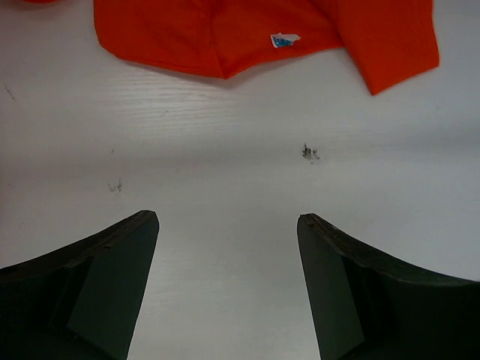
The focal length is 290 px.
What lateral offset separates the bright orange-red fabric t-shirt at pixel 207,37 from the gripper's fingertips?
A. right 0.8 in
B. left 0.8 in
B
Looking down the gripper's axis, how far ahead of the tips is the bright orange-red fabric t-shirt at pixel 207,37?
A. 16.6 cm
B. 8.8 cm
A
